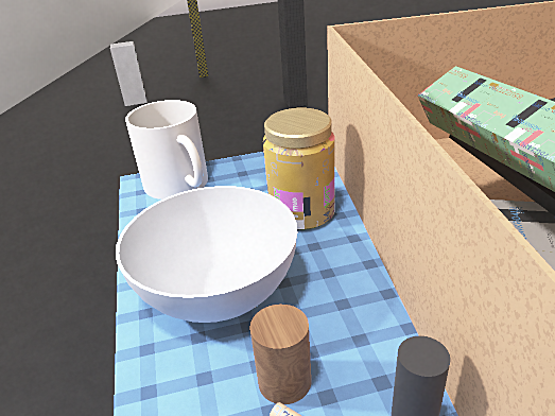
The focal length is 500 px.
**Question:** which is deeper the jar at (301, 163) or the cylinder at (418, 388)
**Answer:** The jar.

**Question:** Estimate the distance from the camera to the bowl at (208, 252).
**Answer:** About 20.4 inches.

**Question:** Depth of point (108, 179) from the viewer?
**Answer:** About 87.0 inches.

